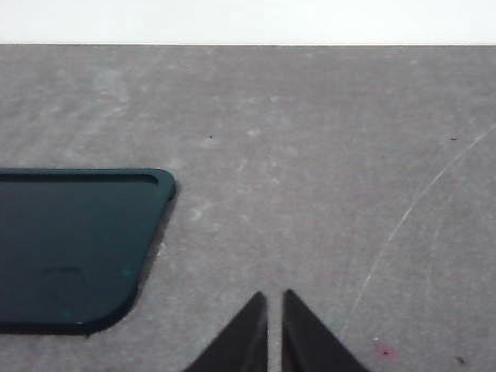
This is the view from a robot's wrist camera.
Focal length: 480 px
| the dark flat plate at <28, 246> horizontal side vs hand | left |
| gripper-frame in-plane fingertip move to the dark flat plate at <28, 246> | 16.0 cm to the left and 7.8 cm down |
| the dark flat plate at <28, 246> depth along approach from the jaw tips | 18.1 cm |
